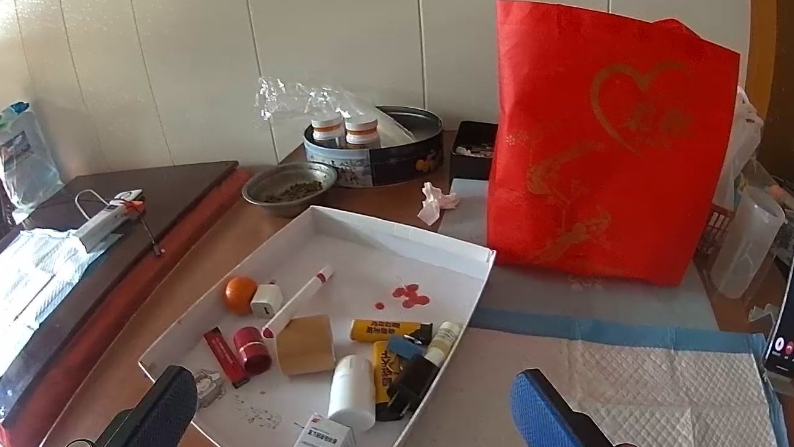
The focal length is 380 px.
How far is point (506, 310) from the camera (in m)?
0.375
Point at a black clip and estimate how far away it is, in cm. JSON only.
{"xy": [410, 382], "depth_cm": 29.1}
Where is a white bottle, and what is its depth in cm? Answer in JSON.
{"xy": [352, 392], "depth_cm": 28.1}
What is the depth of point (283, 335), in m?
0.319
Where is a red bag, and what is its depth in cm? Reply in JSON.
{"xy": [604, 144], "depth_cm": 28.3}
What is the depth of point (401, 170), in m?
0.596
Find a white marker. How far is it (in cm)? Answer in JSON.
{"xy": [300, 302], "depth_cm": 35.8}
